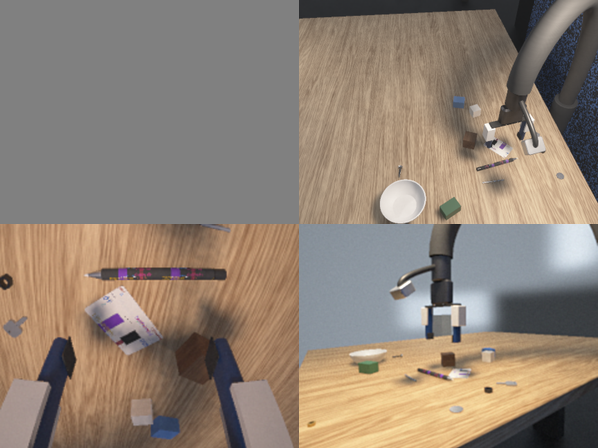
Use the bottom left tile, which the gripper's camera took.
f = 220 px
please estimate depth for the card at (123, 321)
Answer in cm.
25.0 cm.
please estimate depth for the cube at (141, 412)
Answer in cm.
33.1 cm.
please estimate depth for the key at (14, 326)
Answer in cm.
24.4 cm.
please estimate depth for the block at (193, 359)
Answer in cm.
24.5 cm.
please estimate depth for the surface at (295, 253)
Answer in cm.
20.3 cm.
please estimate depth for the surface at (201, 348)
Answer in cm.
24.3 cm.
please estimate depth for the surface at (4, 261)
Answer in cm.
19.2 cm.
